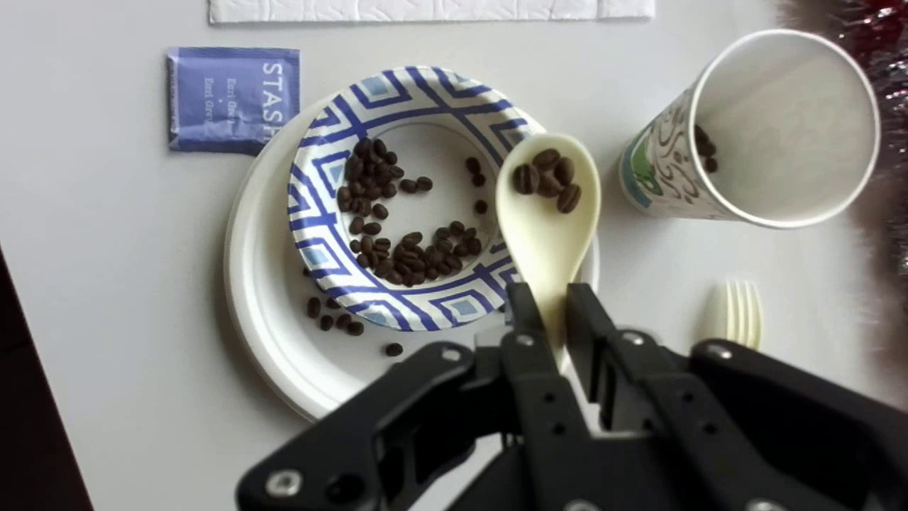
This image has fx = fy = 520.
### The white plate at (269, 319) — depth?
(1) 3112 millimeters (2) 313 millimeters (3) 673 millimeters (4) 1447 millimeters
2

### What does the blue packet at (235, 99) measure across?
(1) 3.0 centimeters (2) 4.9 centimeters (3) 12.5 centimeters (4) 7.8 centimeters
4

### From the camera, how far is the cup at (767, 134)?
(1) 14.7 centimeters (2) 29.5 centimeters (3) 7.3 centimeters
2

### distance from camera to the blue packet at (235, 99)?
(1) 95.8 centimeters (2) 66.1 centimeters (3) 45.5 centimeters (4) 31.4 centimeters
4

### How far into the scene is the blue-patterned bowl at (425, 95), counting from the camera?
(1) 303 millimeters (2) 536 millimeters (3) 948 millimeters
1

